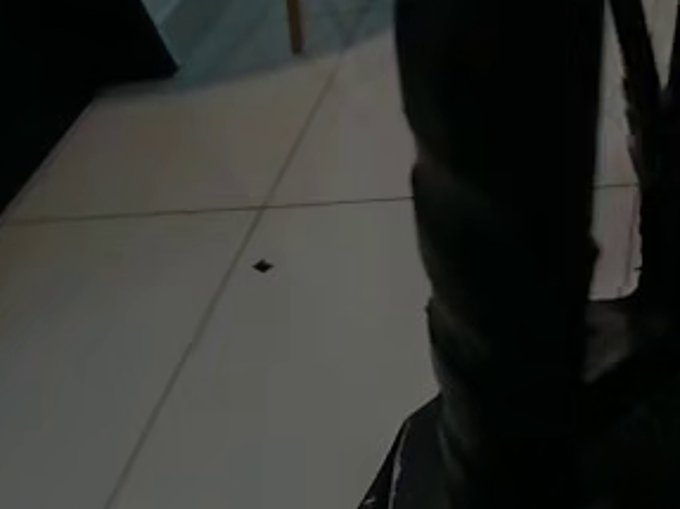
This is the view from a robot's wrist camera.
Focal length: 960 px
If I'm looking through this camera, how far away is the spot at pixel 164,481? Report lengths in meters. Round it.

1.10

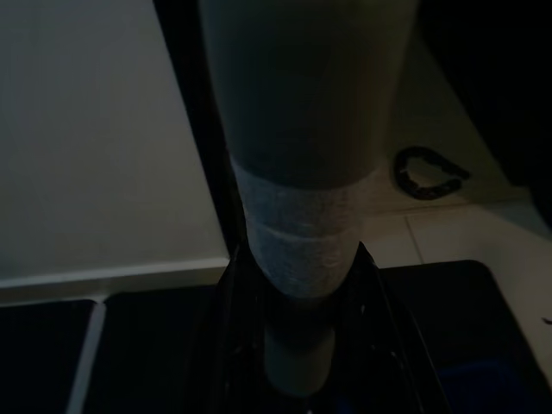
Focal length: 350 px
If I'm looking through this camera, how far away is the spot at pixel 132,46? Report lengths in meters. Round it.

0.37

